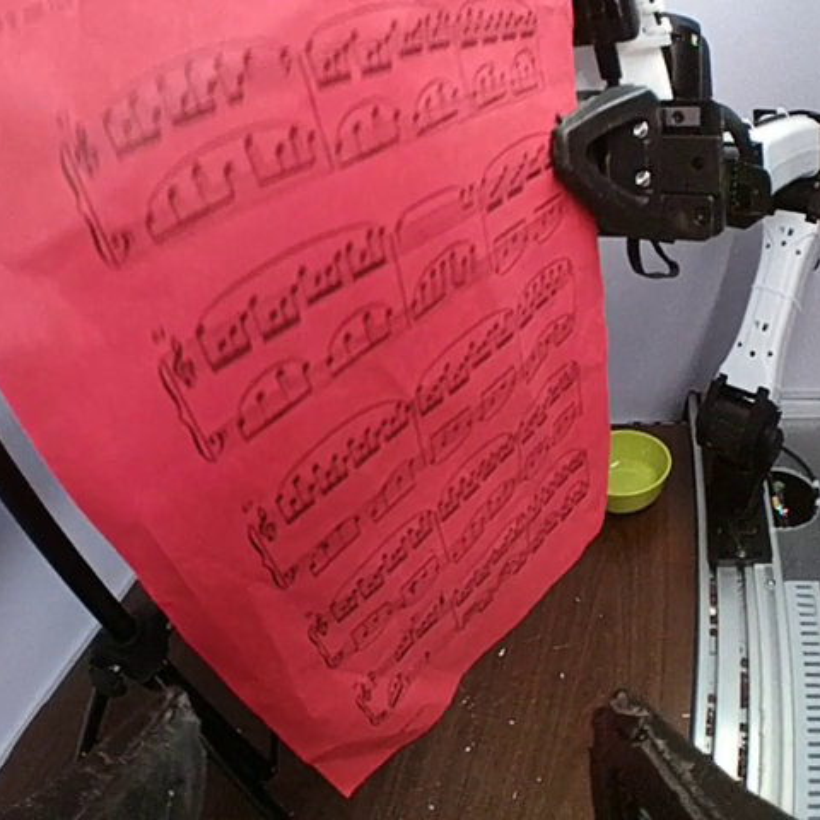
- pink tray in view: No
- red music sheet (x, y): x=342, y=344
